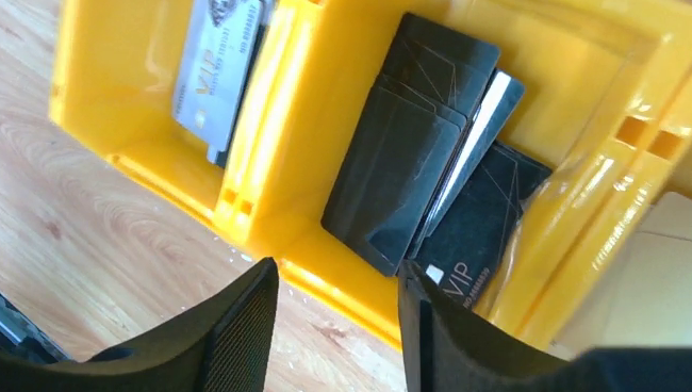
For this image, determine the depth of the spot at (274, 288).
It's about 14.1cm away.
how far apart the spot at (328, 226) and the spot at (651, 85)
Approximately 17.1cm.
closest to cam between the spot at (252, 359) and the spot at (328, 226)?
Looks like the spot at (252, 359).
For this image, determine the depth of the spot at (507, 237).
Estimated at 21.7cm.
What's the range from the camera to the spot at (651, 85)?
Approximately 12.5cm.
Estimate the camera's range to the spot at (132, 300).
Close to 36.4cm.
How much distance separates the camera from the spot at (340, 248)?
About 25.0cm.
